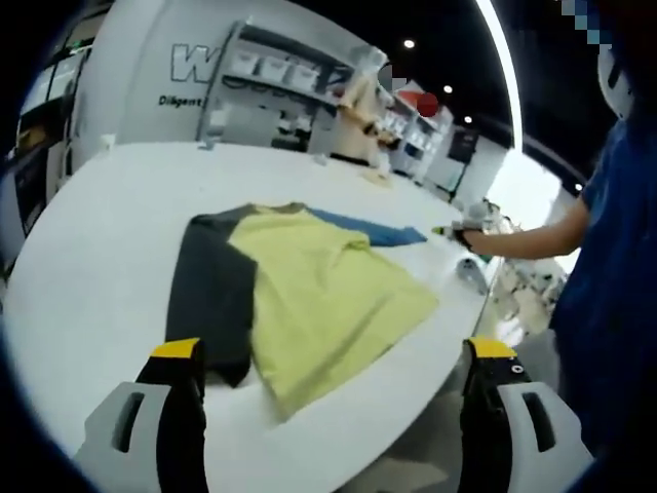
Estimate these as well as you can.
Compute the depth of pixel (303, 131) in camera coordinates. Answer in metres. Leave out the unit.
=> 2.30
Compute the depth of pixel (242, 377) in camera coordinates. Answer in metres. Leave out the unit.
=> 0.17
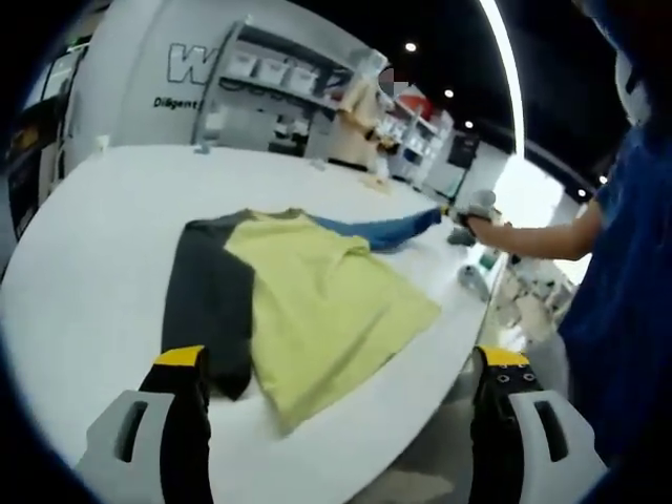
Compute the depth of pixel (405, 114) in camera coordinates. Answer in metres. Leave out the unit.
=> 3.19
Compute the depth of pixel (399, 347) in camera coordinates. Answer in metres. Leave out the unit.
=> 0.29
